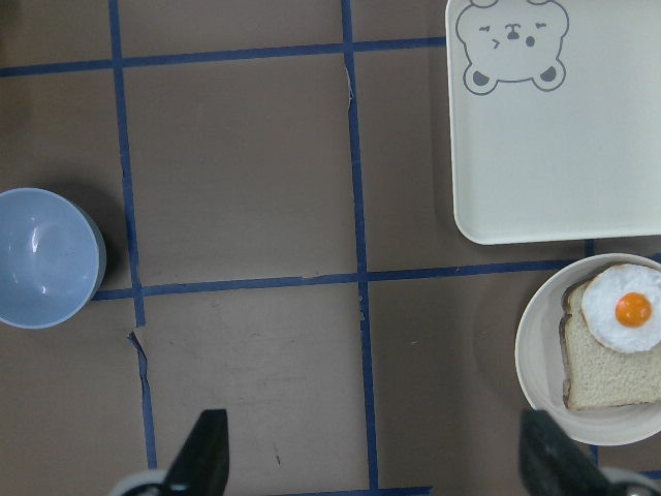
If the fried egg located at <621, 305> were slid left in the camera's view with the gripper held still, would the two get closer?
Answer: Yes.
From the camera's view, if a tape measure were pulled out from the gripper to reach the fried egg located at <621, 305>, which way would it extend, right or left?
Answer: Right.
